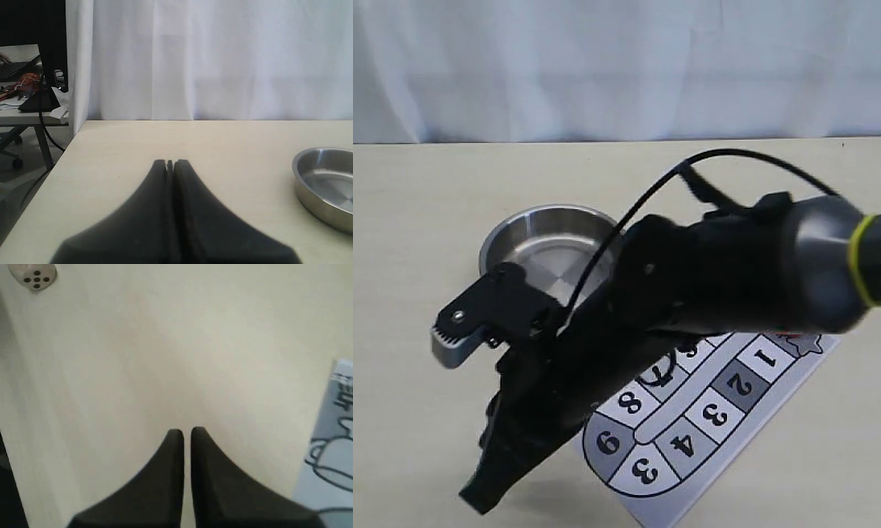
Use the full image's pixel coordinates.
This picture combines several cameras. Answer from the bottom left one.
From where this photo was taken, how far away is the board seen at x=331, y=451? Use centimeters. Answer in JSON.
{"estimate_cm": 17.6}
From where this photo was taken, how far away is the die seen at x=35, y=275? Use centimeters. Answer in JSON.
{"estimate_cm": 24.6}
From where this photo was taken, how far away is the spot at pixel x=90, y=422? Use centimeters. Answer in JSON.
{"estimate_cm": 22.6}
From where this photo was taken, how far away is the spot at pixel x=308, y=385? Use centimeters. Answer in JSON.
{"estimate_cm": 18.5}
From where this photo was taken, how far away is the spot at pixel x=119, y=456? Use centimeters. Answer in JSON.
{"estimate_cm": 21.3}
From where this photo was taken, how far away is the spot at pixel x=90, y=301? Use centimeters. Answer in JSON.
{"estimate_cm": 24.6}
